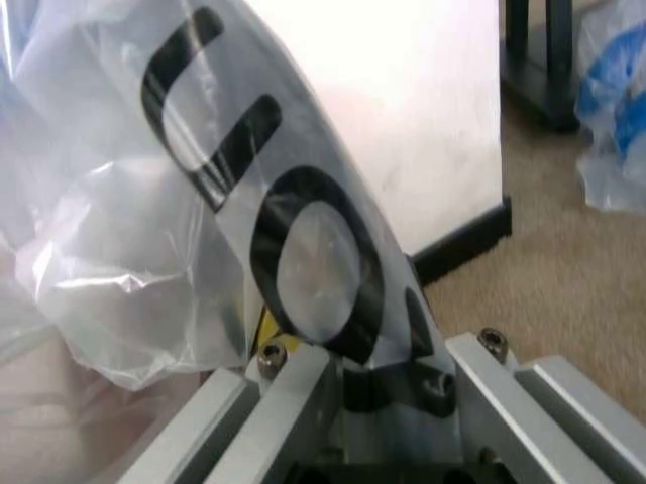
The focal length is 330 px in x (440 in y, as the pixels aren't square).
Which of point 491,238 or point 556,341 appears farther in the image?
point 491,238

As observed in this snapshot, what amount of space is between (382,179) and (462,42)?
0.162 metres

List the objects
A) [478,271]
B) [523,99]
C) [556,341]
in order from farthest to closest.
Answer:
[523,99] → [478,271] → [556,341]

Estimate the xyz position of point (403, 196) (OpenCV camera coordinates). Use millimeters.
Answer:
(118, -51, 460)

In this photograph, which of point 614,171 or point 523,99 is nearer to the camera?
point 614,171

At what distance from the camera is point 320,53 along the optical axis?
0.371 metres

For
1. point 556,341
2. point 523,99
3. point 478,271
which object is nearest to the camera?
point 556,341

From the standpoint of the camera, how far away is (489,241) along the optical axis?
524 millimetres

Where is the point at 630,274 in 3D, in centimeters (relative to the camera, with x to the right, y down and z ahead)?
(40.3, 2.9, 41.9)

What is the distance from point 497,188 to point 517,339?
180mm

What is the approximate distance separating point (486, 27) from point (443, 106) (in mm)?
87

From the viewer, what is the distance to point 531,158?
64.8 cm

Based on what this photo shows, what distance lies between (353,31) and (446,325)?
319 mm

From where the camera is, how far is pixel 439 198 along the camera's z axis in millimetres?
478

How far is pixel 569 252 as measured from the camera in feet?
1.554

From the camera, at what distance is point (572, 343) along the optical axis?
388 millimetres

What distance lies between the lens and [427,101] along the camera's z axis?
0.423 m

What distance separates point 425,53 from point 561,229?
31.1 centimetres

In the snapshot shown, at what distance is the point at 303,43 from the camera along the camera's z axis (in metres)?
0.363

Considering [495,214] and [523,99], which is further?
[523,99]

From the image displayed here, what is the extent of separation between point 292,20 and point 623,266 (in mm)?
484

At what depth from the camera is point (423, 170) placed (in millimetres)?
455

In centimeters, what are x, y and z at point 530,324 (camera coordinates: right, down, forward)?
(27.6, 7.8, 42.3)
